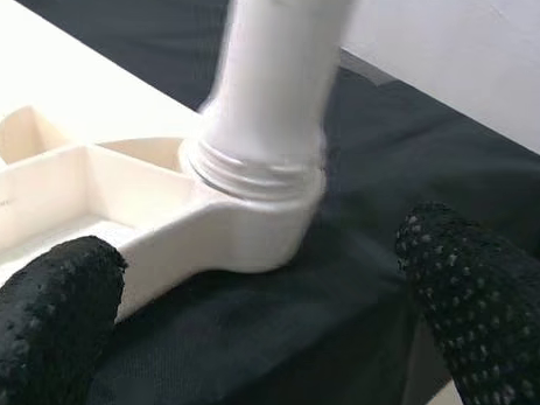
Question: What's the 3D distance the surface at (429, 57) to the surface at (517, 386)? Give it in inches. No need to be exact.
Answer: ~18 in

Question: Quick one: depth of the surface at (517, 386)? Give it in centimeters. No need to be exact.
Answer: ~7 cm

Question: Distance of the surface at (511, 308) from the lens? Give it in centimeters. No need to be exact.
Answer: ~7 cm

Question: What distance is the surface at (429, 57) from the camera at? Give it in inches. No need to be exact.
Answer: ~18 in

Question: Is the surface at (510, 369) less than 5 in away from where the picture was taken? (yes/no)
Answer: Yes

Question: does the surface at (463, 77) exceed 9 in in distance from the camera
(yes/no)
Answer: Yes

